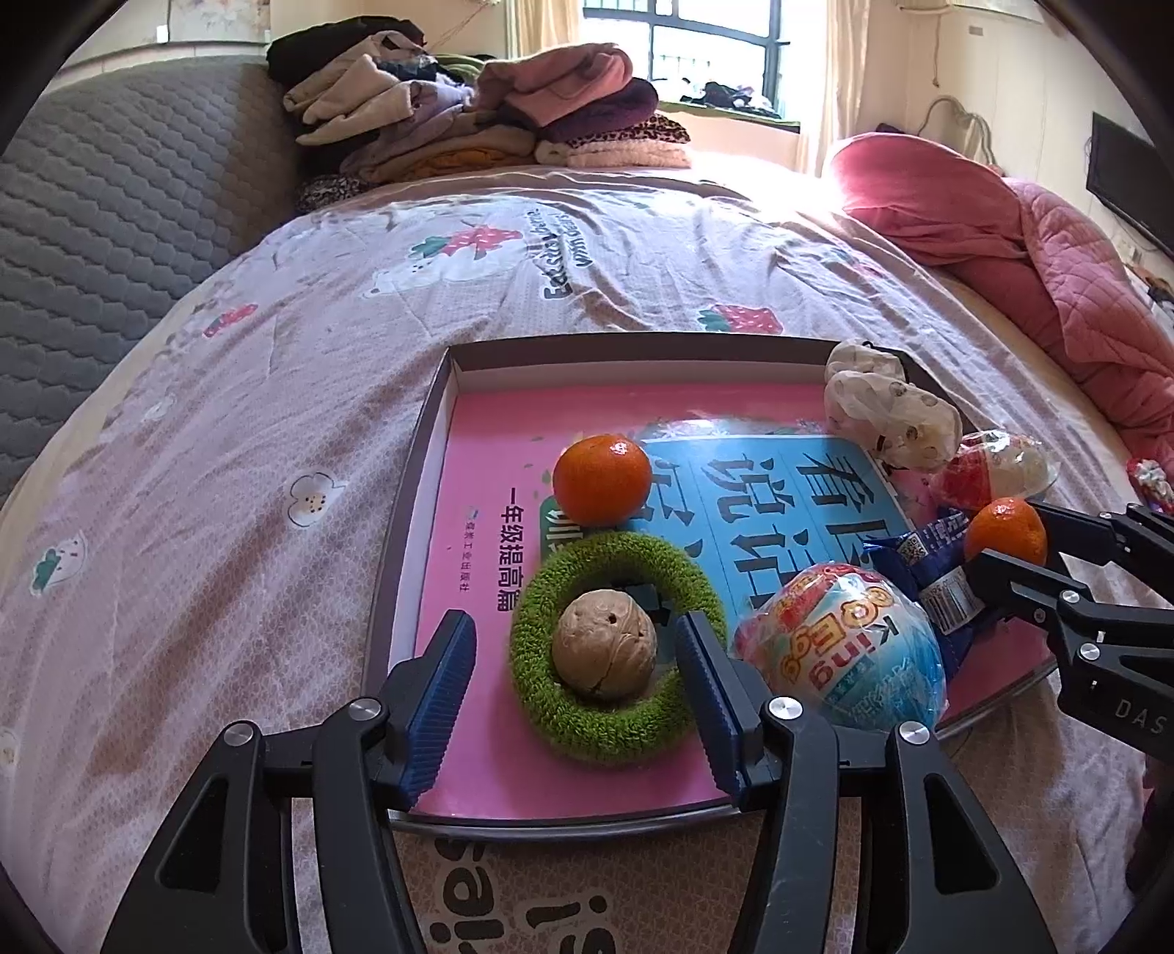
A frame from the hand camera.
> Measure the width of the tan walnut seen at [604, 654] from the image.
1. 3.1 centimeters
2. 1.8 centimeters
1.
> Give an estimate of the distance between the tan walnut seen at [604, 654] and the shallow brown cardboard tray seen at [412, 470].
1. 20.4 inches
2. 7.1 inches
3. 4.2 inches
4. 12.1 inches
3.
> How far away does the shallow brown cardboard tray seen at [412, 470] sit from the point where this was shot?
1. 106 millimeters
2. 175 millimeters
2.
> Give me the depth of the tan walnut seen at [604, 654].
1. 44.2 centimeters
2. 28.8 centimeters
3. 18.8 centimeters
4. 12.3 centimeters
4.
